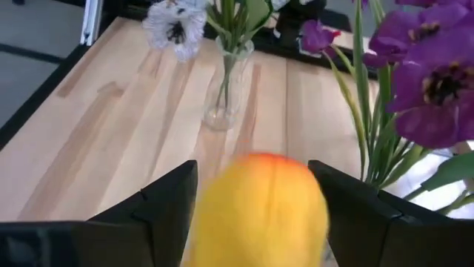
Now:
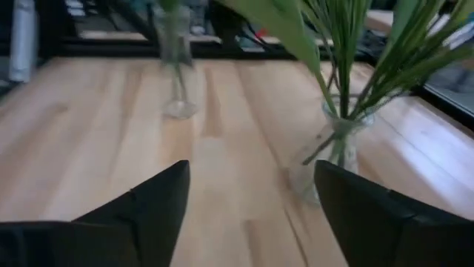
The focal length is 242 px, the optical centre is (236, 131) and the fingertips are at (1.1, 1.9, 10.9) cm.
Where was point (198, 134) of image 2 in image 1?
[228, 152]
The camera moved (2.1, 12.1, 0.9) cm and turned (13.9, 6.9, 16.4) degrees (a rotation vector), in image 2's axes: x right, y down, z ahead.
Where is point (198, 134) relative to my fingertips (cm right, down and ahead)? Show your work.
Same point in image 1: (228, 152)
Lens distortion: small
Without the rotation = (228, 152) rotated by (-13.9, -6.9, -16.4) degrees = (213, 219)
Disparity in y = 219 − 134 = 85 px
Pixels from centre = 219 − 131 = 88 px
Depth = (focal length × move down − pixels from centre × move ahead) / disparity = (242 × 12.1 − 88 × 0.9) / 85 = (2928.2 − 79.2) / 85 = 2849 / 85 = 33.5 cm
Right of the camera = (x − centre x) × depth / focal length = (198 − 236) × 33.5 / 242 = -5.3 cm
Down from the camera = (y − centre y) × depth / focal length = (134 − 131) × 33.5 / 242 = 0.4 cm
Offset = (right, down, depth) − fingertips = (-5.3, 0.4, 33.5) − (1.1, 1.9, 10.9) = (-6.4, -1.5, 22.6) cm
If I closed now, would that point be between the fingertips? no
